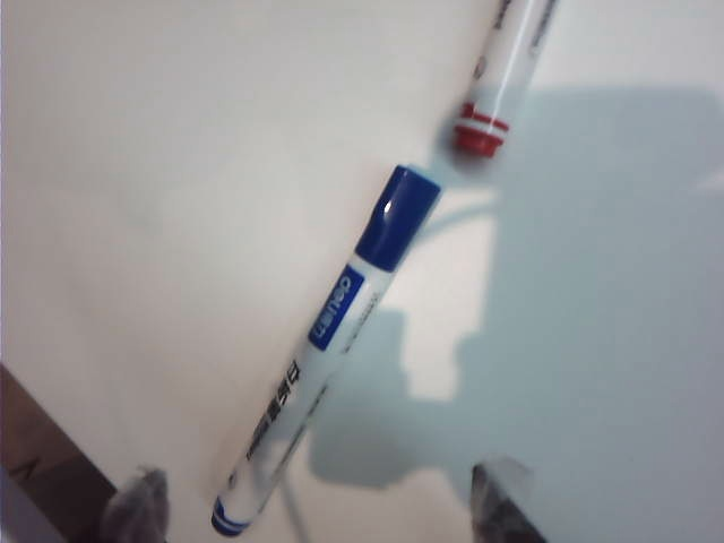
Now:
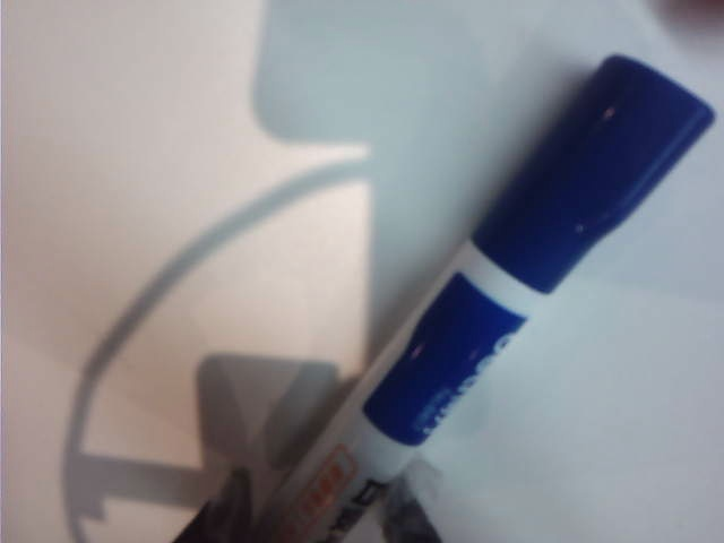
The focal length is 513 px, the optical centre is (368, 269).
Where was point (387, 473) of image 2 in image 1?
moved
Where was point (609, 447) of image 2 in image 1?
[489, 366]
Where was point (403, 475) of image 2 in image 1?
on the gripper
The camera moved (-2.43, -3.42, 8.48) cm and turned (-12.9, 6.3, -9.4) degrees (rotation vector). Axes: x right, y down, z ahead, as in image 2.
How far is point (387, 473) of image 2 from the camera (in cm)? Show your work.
In image 1: it moved, so can't triangulate
Depth ≈ 8.5 cm
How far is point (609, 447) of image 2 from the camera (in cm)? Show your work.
In image 1: (489, 366)
Lens distortion: small
Without the rotation = (489, 366) rotated by (12.9, -6.3, 9.4) degrees = (422, 262)
Disparity in x = 422 - 609 = -187 px
Pixels from centre = 422 - 368 = 54 px
Depth = (focal length × move right - pixels from centre × move ahead) / disparity = (513 × (-2.43) - 54 × 8.48) / (-187) = (-1246.59 - 457.92) / (-187) = -1704.51 / (-187) = 9.1 cm
